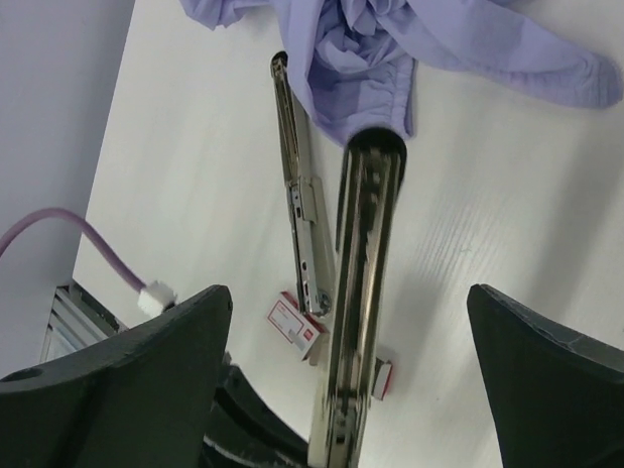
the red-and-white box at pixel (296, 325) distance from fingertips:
12.8 inches
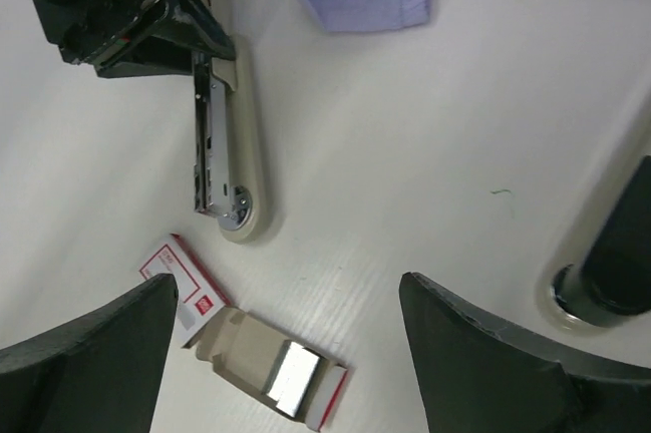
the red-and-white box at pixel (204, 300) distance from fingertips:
5.3 inches
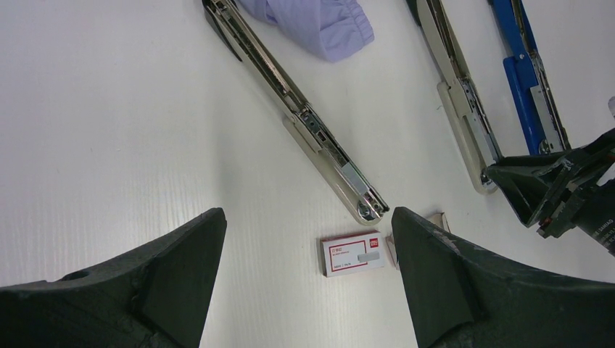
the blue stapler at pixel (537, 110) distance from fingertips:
16.2 inches
